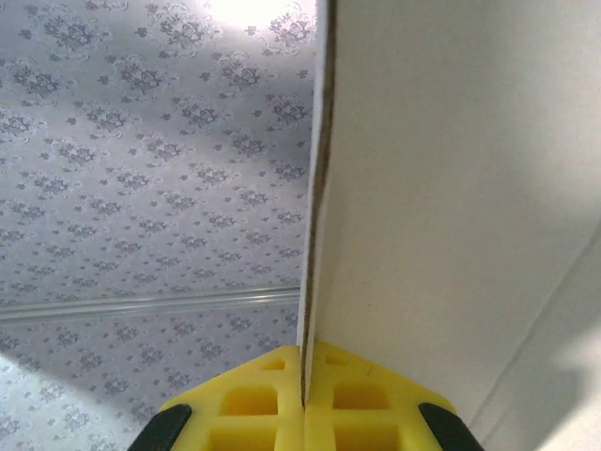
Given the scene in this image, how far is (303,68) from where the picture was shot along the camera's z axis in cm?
48.8

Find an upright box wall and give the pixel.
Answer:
(451, 188)

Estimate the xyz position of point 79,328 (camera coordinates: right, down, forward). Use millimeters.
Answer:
(-518, 239, 847)

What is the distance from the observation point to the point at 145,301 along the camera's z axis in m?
0.88

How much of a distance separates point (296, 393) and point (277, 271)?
792 mm

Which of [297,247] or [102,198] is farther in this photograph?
[297,247]

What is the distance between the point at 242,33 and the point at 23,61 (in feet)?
0.89

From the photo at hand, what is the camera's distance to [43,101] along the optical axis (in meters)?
0.48

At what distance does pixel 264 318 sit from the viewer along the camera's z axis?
0.87 metres

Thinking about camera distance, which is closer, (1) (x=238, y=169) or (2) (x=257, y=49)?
(2) (x=257, y=49)

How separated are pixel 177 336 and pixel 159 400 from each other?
0.454ft

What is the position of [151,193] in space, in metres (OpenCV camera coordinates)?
(-0.259, -0.057, 0.630)

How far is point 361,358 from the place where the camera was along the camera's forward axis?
8.2 centimetres

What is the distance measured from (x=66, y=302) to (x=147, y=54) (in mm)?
672

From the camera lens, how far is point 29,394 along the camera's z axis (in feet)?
2.47

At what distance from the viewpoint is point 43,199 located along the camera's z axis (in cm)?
61.4

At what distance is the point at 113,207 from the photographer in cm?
64.5

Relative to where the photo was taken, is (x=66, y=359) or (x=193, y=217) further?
(x=66, y=359)
